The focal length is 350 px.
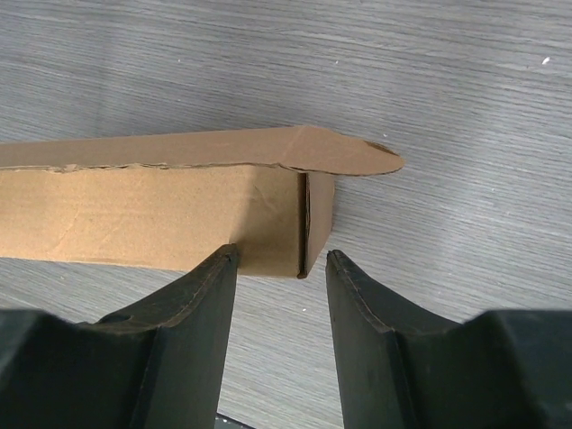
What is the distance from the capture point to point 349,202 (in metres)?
0.225

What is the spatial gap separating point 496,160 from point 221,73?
17.8cm

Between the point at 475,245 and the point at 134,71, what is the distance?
253 millimetres

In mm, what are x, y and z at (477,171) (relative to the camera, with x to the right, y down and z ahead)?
(112, -25, 205)

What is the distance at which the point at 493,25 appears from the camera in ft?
0.629

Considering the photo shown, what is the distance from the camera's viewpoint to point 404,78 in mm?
207

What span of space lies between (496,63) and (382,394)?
20.1 cm

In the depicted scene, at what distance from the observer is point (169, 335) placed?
0.217 feet

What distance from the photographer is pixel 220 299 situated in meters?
0.114

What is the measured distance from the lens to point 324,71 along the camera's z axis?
0.216 meters

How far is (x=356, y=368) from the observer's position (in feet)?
0.286

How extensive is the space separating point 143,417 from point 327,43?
0.212 meters

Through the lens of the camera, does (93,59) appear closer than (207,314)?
No

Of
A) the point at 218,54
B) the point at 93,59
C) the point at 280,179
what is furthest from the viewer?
the point at 93,59

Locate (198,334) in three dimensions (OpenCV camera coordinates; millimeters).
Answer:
(-22, 30, 87)

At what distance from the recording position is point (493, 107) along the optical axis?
198mm

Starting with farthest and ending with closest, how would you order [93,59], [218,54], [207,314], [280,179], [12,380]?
1. [93,59]
2. [218,54]
3. [280,179]
4. [207,314]
5. [12,380]

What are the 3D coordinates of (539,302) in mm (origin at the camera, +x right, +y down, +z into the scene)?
(151, 52, 208)

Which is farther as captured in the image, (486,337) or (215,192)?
(215,192)

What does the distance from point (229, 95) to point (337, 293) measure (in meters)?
0.165

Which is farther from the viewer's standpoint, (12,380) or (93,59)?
(93,59)

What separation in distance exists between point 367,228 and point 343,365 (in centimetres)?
13.0

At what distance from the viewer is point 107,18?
24.4cm
